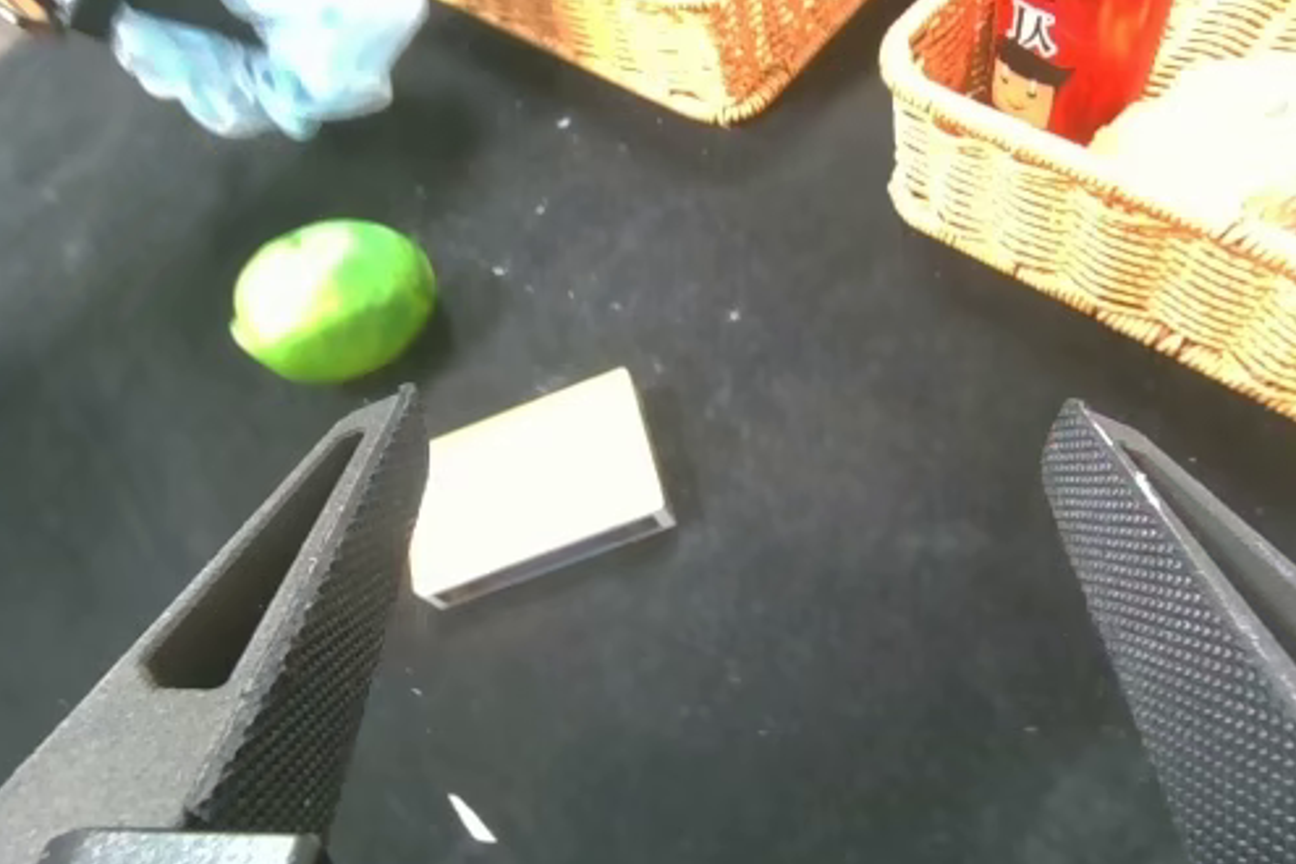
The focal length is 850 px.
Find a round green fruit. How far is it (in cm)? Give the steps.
Position in the image: (339, 278)
Edges: (236, 301), (433, 301)
Size in pixels = 433 - 236 = 197 px
Actual size ≈ 7.8 cm
Distance = focal length × actual size / size in pixels = 850 × 7.8 / 197 = 33.7 cm
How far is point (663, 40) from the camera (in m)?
0.371
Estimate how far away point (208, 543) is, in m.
0.363
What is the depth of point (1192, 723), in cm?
8.9
